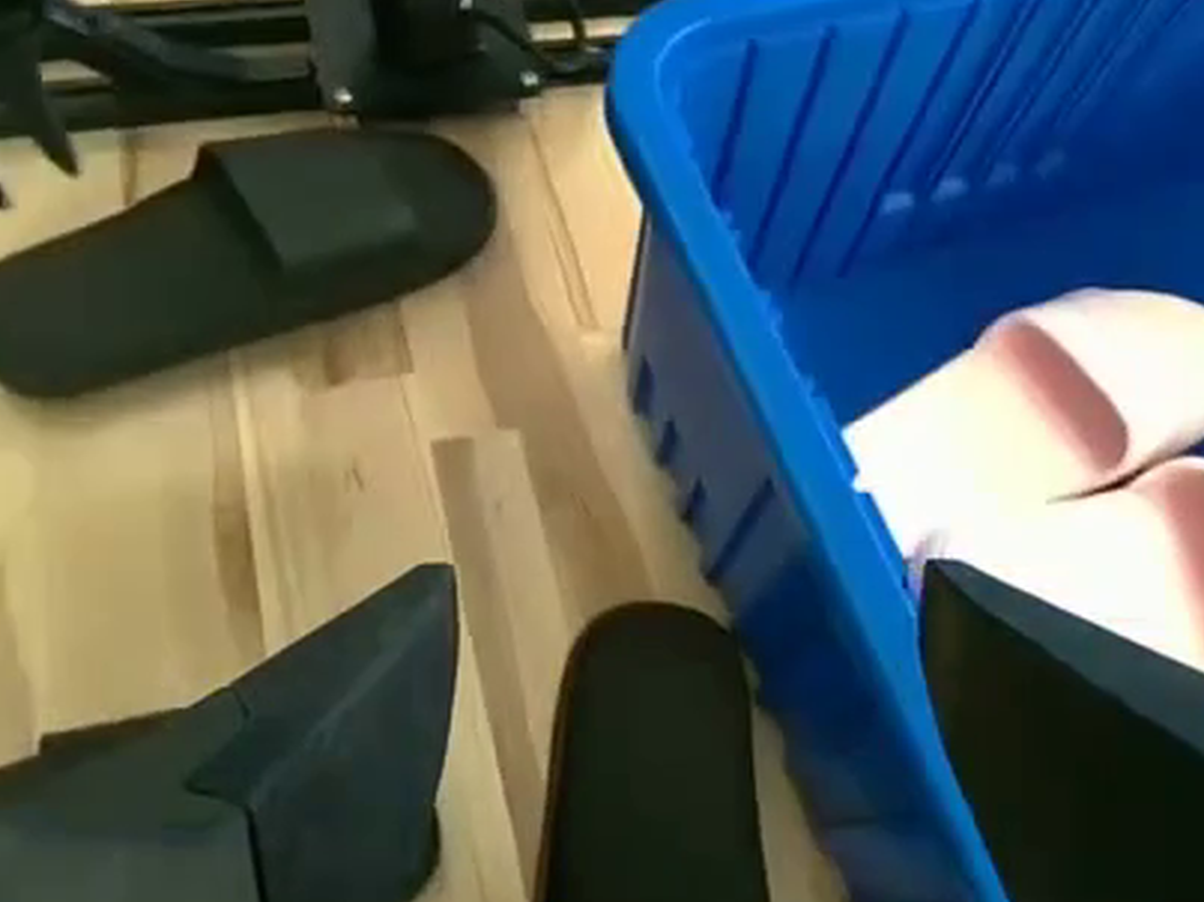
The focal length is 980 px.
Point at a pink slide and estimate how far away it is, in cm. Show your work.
Pixel: (1106, 374)
Opposite edges: (1020, 311), (1080, 492)
Size in pixels = √((1080 - 1020)² + (492 - 311)²) = 191 px
Physical size ≈ 9.2 cm
Distance = focal length × physical size / size in pixels = 980 × 9.2 / 191 = 47.2 cm
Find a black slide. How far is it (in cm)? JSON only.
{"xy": [315, 222], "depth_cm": 46.5}
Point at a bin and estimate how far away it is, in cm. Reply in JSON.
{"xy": [1193, 100], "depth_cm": 50.5}
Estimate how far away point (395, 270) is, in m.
0.485
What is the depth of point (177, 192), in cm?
49.0
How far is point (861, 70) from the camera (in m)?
0.392
